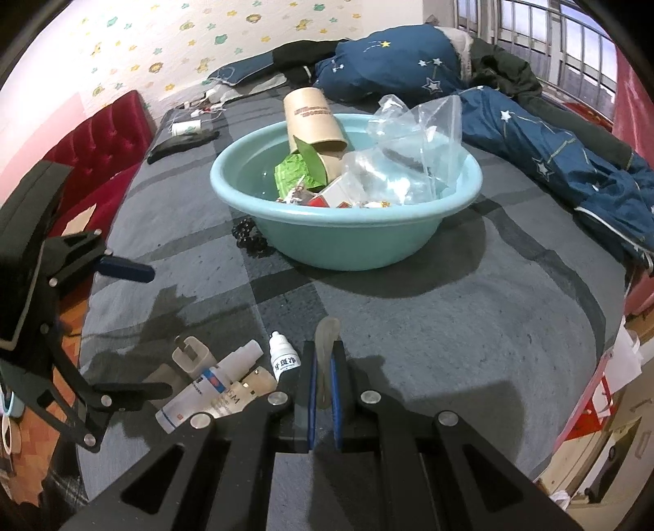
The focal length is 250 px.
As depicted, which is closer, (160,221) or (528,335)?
(528,335)

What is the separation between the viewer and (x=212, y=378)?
0.16 m

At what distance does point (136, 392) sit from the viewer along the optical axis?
112 mm

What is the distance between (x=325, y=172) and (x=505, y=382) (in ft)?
0.86

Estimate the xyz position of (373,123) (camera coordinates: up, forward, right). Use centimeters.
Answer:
(16.7, 21.9, 5.3)

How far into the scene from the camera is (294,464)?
128 mm

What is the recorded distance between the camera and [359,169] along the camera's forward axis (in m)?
0.25

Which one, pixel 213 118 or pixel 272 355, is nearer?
pixel 272 355

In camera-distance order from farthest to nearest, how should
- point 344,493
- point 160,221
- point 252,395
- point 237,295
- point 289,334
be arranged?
1. point 160,221
2. point 237,295
3. point 289,334
4. point 252,395
5. point 344,493

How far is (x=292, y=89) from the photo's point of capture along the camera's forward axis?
102.0 centimetres

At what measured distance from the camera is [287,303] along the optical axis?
0.716 ft

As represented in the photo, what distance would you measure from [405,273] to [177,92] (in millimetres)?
1802

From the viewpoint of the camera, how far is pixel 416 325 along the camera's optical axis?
191 mm

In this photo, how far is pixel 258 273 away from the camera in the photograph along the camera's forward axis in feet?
0.80

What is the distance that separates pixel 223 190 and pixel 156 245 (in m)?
0.19

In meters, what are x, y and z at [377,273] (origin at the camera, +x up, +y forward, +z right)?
(0.009, 0.232, 0.051)

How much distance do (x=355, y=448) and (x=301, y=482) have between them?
0.317 feet
